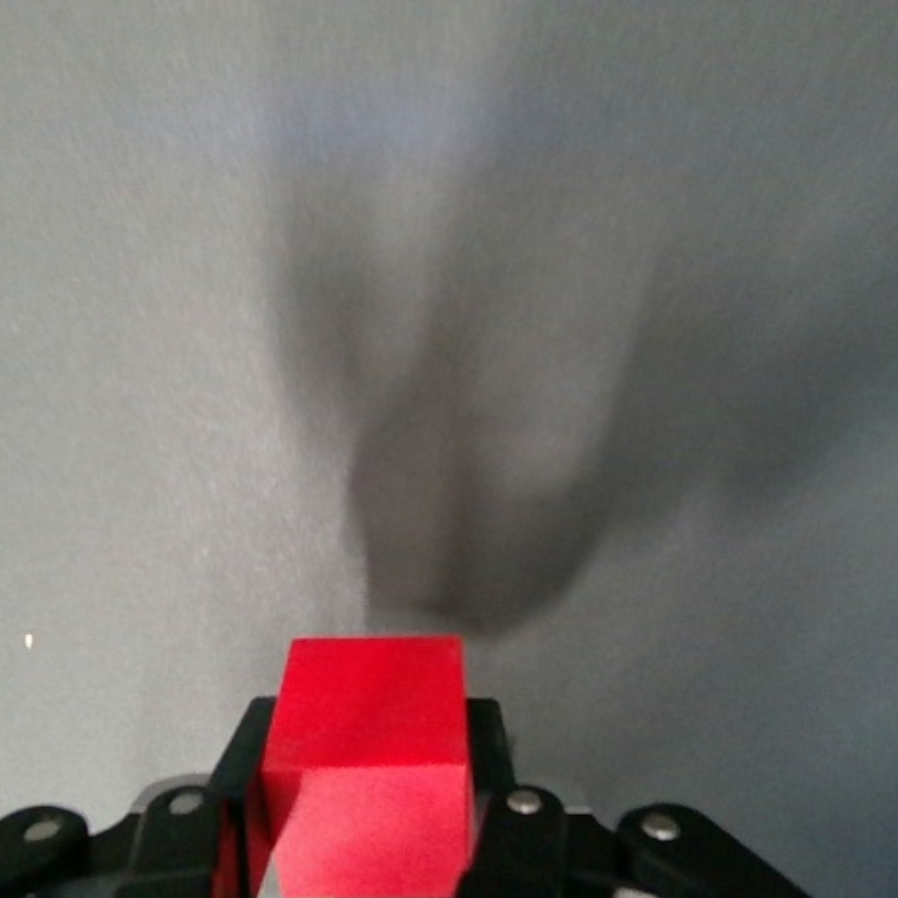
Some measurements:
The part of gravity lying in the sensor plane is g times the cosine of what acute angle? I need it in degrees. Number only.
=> 64
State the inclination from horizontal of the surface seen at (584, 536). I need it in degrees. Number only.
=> 0
